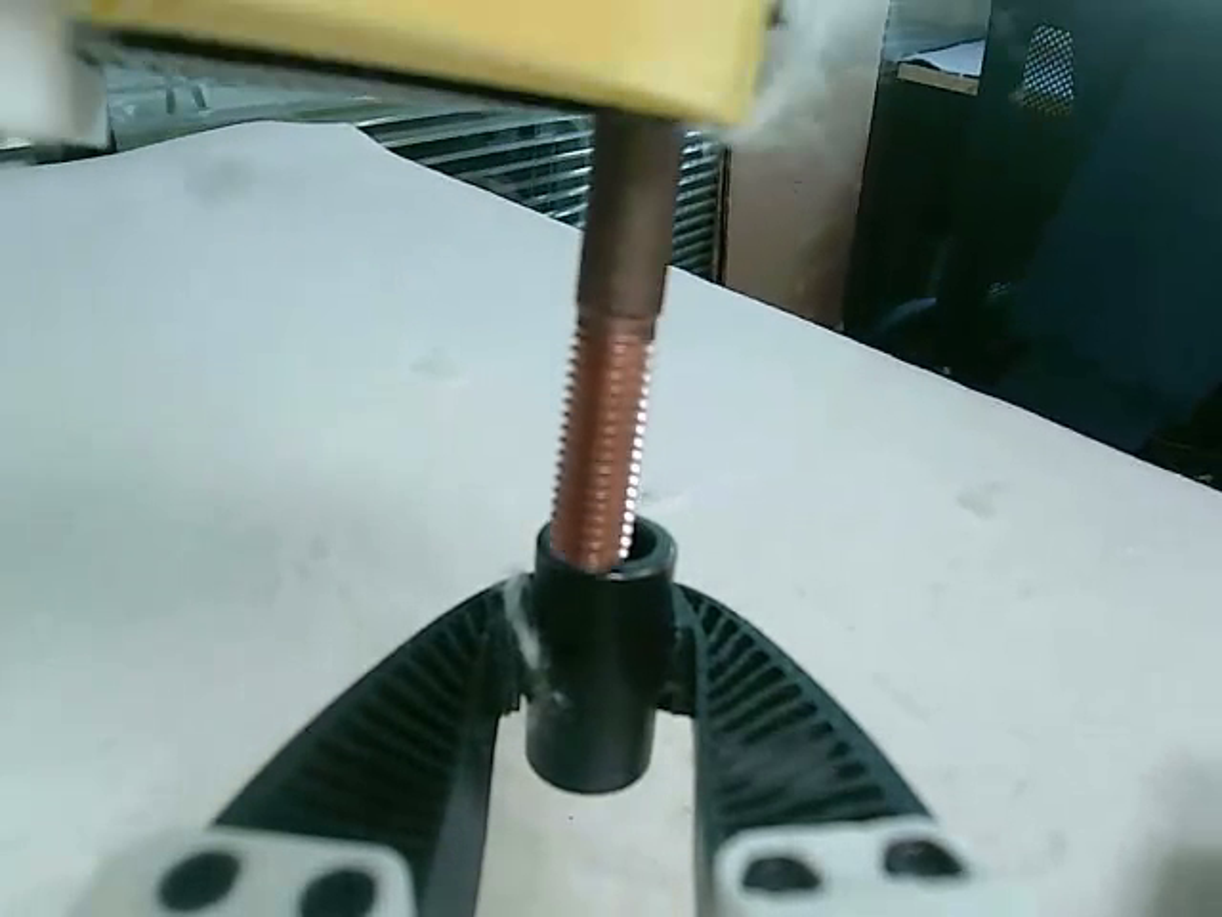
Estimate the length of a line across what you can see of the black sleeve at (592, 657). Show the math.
Physical span ~ 2.2 cm
Edges: (522, 657), (673, 657)
Apparent span = 673 - 522 = 151 px
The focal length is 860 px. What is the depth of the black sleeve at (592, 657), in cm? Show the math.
Depth = focal length * physical span / apparent span = 860 * 2.2 / 151 = 12.5 cm
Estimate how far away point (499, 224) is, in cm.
57.6
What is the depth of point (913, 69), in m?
1.479
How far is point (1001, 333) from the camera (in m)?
0.529
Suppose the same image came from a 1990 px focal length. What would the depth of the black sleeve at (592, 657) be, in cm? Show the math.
Depth = focal length * physical span / apparent span = 1990 * 2.2 / 151 = 29.0 cm
